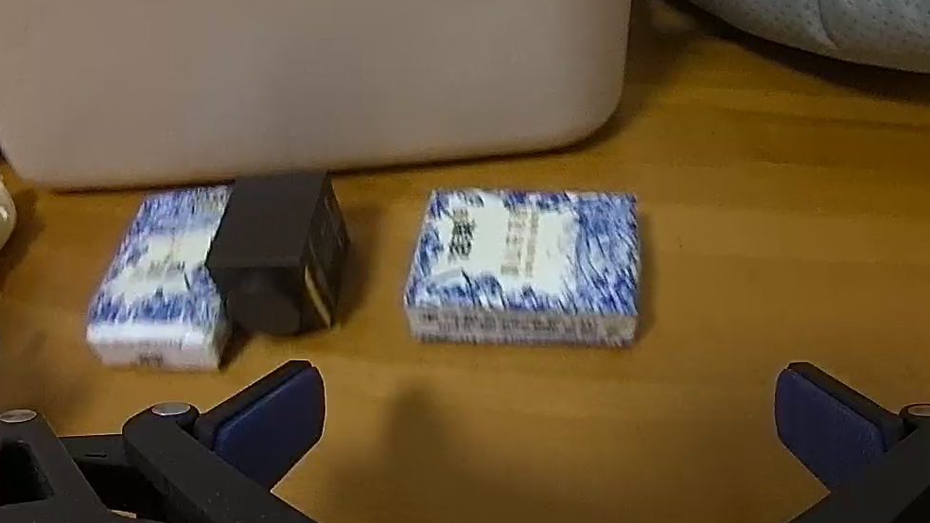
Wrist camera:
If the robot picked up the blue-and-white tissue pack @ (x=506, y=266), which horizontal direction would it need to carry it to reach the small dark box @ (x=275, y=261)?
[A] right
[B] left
B
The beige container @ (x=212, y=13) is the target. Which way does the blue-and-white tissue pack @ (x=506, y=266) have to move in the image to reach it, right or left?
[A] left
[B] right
A
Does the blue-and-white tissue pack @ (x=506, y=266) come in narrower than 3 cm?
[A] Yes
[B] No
B
